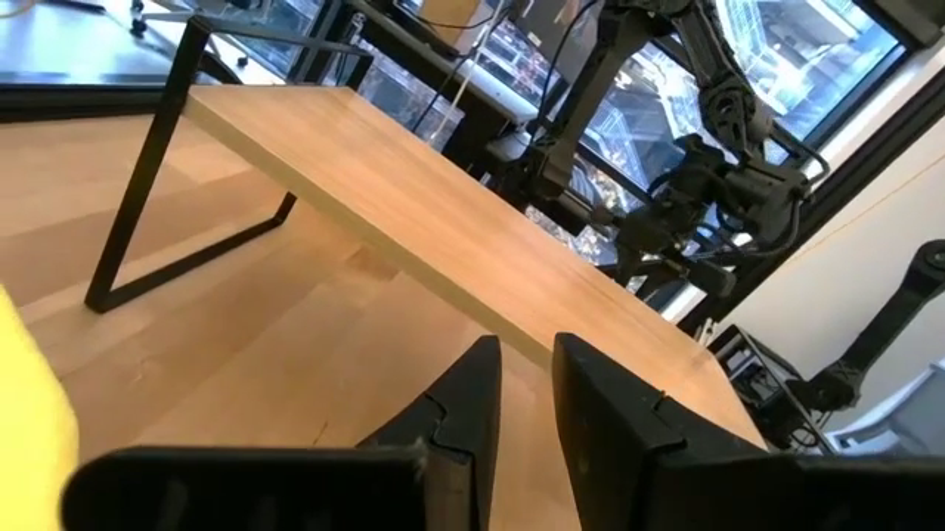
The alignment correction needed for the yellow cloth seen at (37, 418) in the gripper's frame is 0.18 metres to the left and 0.06 metres down.
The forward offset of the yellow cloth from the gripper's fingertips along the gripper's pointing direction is 0.05 metres.
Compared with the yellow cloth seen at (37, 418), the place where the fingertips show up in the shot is higher.
